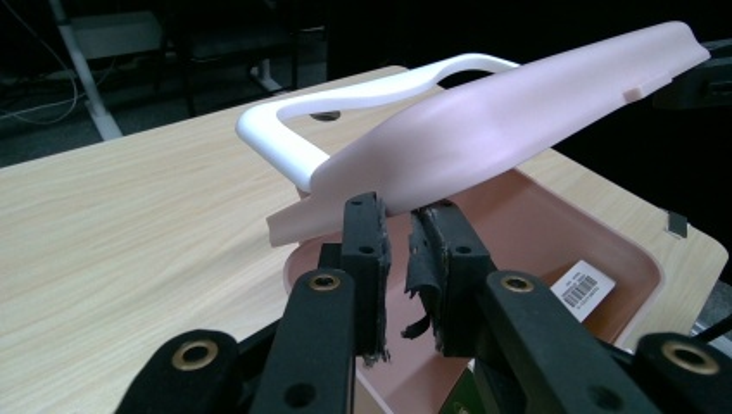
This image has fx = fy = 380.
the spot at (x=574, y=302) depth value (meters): 0.258
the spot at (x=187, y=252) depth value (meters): 0.366
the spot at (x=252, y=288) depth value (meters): 0.346
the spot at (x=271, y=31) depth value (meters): 1.339
